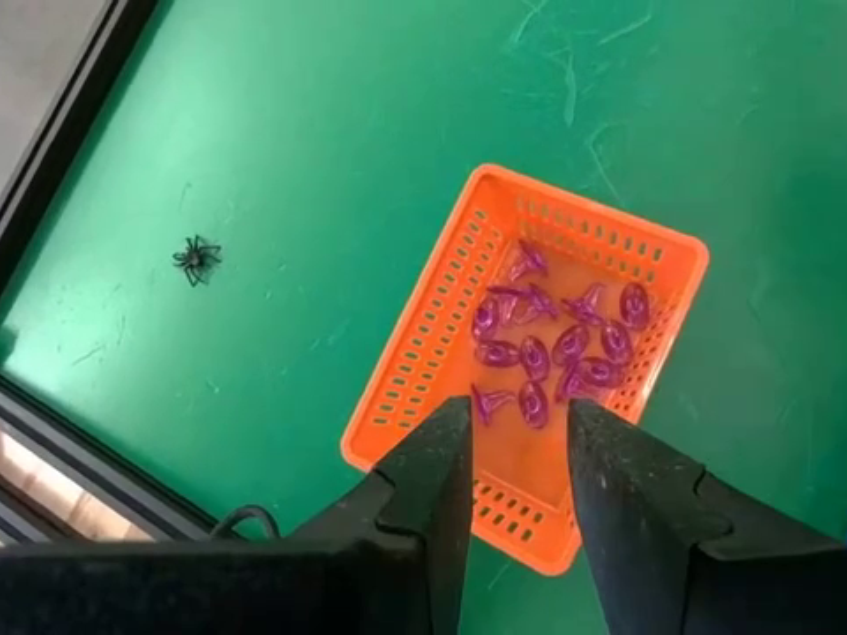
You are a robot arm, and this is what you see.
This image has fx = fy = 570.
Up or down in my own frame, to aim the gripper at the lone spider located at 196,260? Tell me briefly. Move down.
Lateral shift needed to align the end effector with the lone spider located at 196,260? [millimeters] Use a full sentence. Measured left/right from the fingertips, the lone spider located at 196,260 sits 187 millimeters to the left.
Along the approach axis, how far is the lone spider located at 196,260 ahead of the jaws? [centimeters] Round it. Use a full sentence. The remaining forward travel before the fingers are even with the lone spider located at 196,260 is 26 centimeters.
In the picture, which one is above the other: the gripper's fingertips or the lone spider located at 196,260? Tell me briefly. In the picture, the lone spider located at 196,260 is above the gripper's fingertips.
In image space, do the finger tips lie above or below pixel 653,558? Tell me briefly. The finger tips appear above pixel 653,558 in the picture.
